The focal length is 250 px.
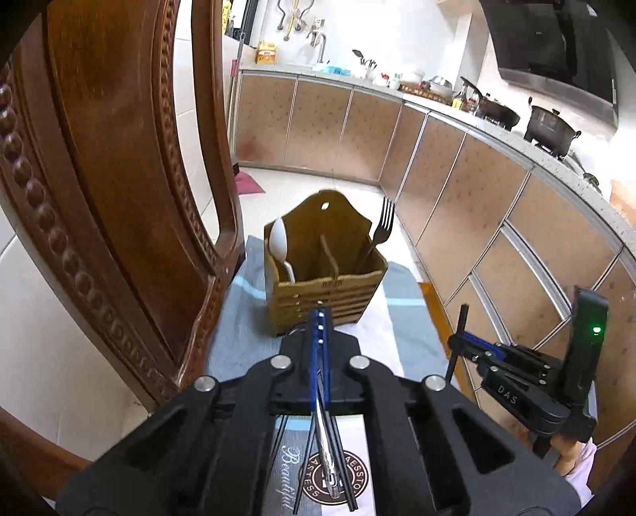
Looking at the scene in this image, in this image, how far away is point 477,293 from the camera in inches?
30.05

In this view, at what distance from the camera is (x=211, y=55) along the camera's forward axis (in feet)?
0.64

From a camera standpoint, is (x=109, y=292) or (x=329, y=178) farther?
(x=329, y=178)

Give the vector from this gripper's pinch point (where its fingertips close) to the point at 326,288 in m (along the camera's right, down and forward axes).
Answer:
(0.011, 0.008, 0.157)

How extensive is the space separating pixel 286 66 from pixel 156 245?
161.6cm

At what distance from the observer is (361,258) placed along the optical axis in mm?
342

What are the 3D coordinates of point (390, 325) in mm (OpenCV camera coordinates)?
(121, 121, 385)

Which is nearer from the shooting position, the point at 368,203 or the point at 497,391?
the point at 497,391

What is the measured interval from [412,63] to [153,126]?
2003 mm

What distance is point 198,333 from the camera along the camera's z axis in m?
0.23

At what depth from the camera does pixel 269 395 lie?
63 mm

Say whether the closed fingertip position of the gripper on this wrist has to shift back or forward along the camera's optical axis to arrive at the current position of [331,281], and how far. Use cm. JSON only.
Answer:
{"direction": "forward", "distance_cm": 14.9}

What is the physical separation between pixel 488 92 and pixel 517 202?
4.180 feet

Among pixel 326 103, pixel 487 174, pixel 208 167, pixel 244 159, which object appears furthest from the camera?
pixel 244 159

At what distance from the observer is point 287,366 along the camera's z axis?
0.07 meters

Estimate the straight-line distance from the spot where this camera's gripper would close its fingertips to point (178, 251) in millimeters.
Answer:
155

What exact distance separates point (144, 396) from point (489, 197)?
102.7 centimetres

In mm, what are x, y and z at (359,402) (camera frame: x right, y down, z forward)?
(13, 46, 64)

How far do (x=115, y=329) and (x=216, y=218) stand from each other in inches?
46.95

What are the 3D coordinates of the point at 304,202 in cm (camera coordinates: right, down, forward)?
(-1.5, -5.7, 27.4)

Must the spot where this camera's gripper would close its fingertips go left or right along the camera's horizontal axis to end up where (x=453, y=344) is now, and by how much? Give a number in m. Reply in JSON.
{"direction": "right", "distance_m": 0.137}

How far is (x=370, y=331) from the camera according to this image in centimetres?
37.5

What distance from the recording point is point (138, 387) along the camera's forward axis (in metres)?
0.13

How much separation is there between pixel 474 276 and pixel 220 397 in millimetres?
961

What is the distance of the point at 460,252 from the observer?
0.89 metres

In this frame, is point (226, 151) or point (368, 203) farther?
point (368, 203)

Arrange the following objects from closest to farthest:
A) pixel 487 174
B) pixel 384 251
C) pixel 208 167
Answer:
pixel 208 167
pixel 487 174
pixel 384 251
